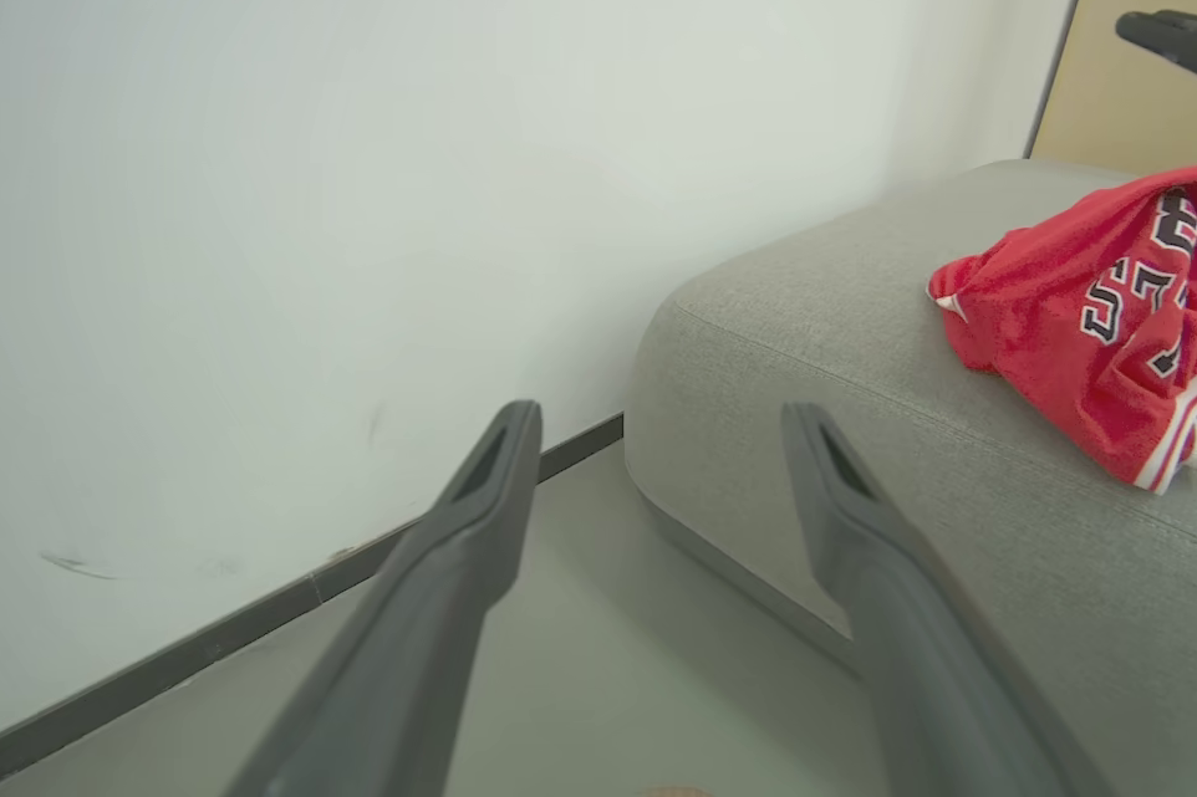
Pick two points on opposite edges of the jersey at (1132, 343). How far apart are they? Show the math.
Physical size ≈ 17.9 cm
Opposite edges: (1072, 207), (1188, 467)
Size in the image = sqrt((1188 - 1072)^2 + (467 - 207)^2) = 285 px
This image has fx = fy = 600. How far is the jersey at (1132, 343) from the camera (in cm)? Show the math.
Depth = focal length * physical size / size in the image = 600 * 17.9 / 285 = 37.7 cm
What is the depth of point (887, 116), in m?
1.093
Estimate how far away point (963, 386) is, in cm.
44.0
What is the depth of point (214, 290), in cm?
48.4
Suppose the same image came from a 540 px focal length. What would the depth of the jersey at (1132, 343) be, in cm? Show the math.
Depth = focal length * physical size / size in the image = 540 * 17.9 / 285 = 33.9 cm
